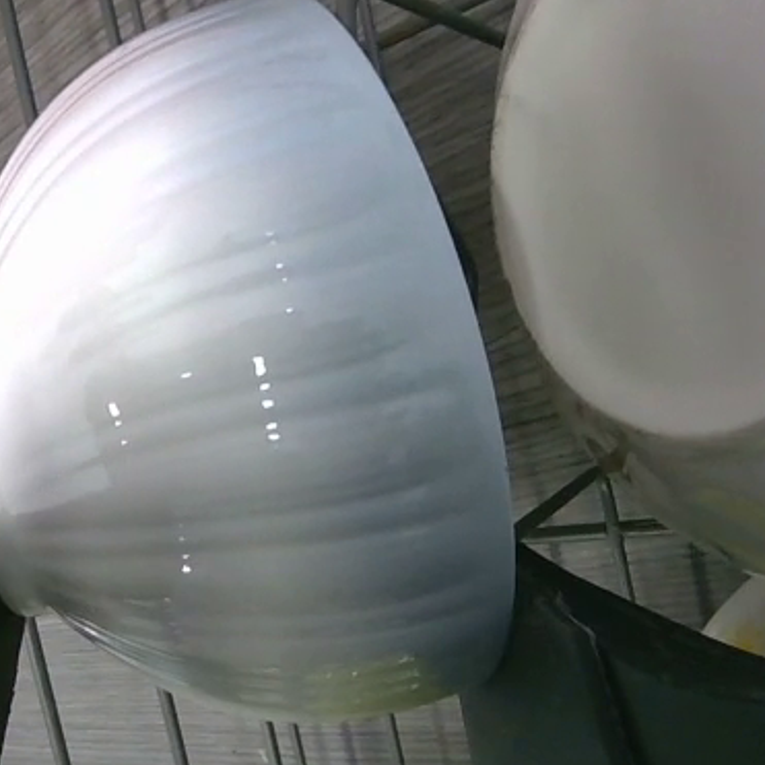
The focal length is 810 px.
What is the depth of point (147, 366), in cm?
8.9
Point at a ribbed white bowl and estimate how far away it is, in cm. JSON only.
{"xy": [225, 386], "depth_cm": 8.6}
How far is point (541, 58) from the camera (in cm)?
9.0
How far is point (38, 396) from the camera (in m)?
0.098
